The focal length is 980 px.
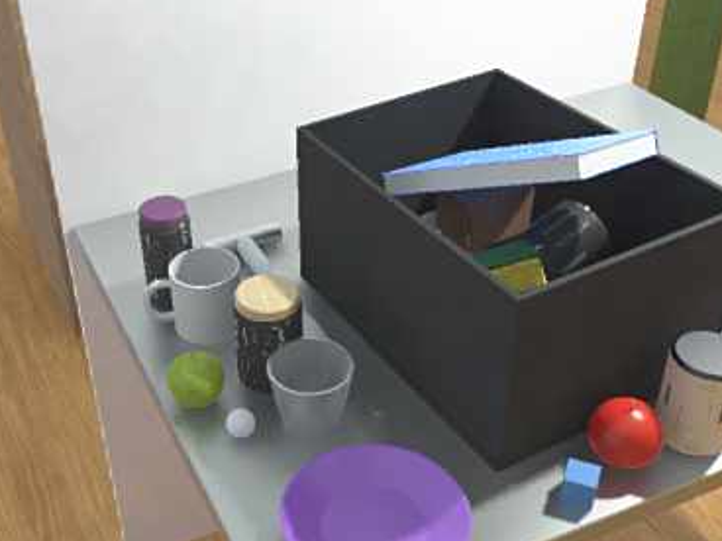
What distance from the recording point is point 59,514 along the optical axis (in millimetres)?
1924

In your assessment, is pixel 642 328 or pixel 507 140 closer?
pixel 642 328

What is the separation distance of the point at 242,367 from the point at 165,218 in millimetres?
206

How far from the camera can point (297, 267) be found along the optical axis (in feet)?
4.314

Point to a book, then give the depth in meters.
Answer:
[524,165], 0.996 meters

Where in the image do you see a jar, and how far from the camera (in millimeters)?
(263, 324), 1052 millimeters

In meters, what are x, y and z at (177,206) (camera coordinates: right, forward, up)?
(-0.223, 1.179, 0.078)

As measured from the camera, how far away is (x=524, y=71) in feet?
5.440

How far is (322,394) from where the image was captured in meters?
1.005

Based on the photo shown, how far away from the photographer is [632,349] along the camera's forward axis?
41.13 inches

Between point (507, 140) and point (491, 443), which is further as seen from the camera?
point (507, 140)

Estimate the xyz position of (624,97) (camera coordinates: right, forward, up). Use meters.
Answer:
(0.441, 1.729, 0.294)

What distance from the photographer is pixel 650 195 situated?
3.739 ft

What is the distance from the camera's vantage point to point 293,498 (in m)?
0.964

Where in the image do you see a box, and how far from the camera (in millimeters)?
(483, 214), 1147 millimeters

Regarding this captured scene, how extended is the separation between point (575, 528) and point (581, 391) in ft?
0.454

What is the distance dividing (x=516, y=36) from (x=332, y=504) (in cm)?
91.7

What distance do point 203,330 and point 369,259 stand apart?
222 mm

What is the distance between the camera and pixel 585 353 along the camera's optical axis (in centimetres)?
100.1
